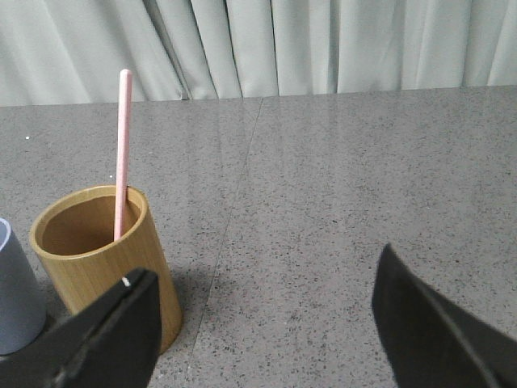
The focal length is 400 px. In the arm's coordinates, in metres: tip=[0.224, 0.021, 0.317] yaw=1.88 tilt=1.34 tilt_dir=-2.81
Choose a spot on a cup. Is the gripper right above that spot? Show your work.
Cup: at (81, 258)
Going straight down, the gripper lands: below the picture
Offset right in the picture ≈ -0.126 m
Offset up in the picture ≈ 0.108 m
Picture right, in the arm's axes = (cos(yaw), sin(yaw)) = (cos(1.88), sin(1.88)) = (-0.304, 0.953)
Picture up, in the arm's axes = (-sin(yaw), cos(yaw)) = (-0.953, -0.304)
Move = offset right · picture right + offset up · picture up = -0.126 · (-0.304, 0.953) + 0.108 · (-0.953, -0.304) = (-0.065, -0.153) m
Target = tip + move = (0.224, 0.021) + (-0.065, -0.153) = (0.159, -0.132) m
Distance to move = √((-0.065)² + (-0.153)²) = 0.166 m
Lined up (within 0.02 m)? 0.166 ≥ 0.02, so no
